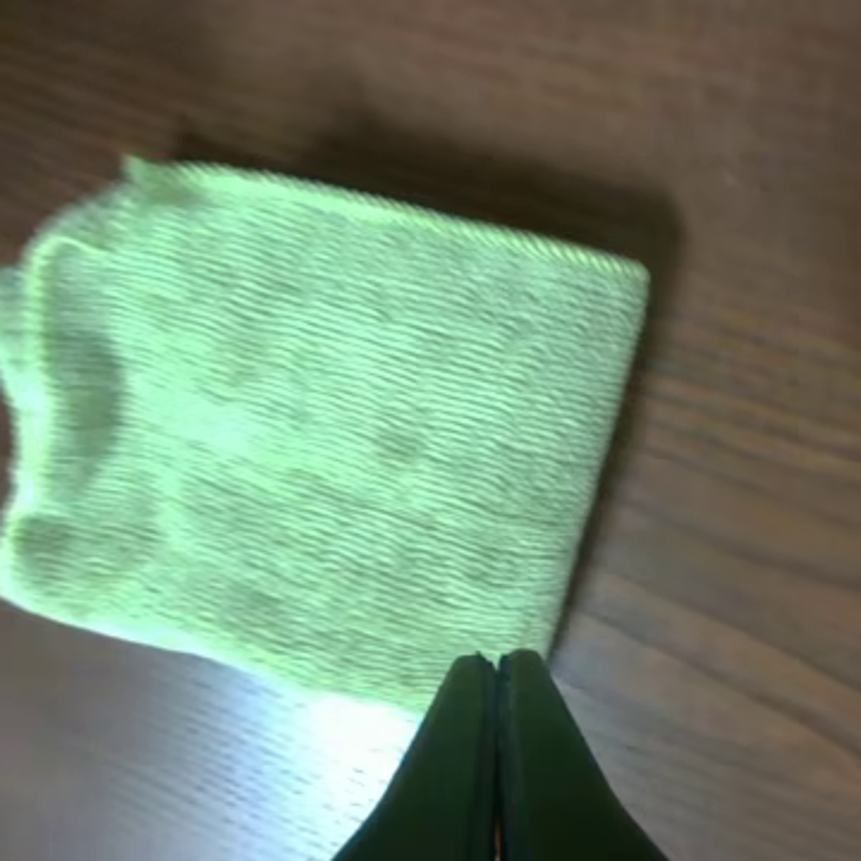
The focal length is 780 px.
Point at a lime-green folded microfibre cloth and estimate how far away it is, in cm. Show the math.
Position in the image: (314, 501)
Edges: (225, 664), (340, 190)
Size in the image = sqrt((340 - 225)^2 + (664 - 190)^2) = 488 px
Actual size ≈ 12.0 cm
Distance from the camera = focal length * actual size / size in the image = 780 * 12.0 / 488 = 19.2 cm
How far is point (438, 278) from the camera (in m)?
0.171
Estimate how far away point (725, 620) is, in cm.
20.1
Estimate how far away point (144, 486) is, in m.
0.197
